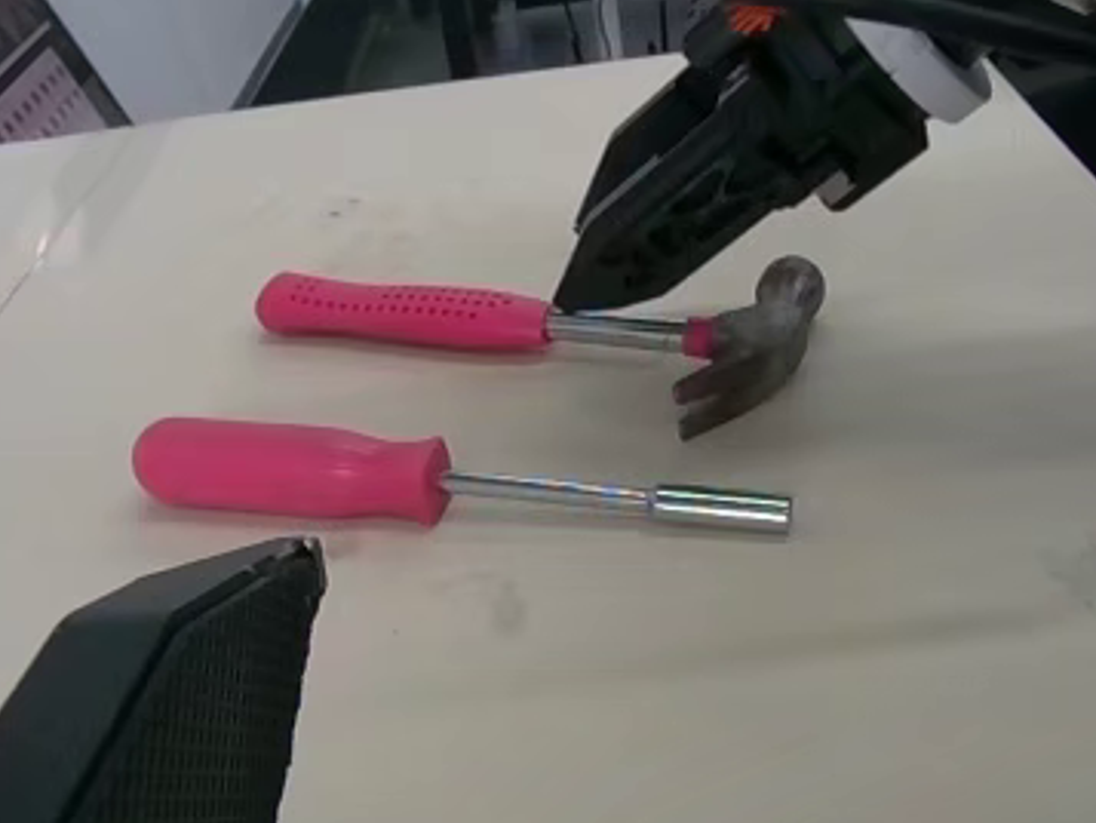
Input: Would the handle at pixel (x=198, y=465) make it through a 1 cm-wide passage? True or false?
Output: False.
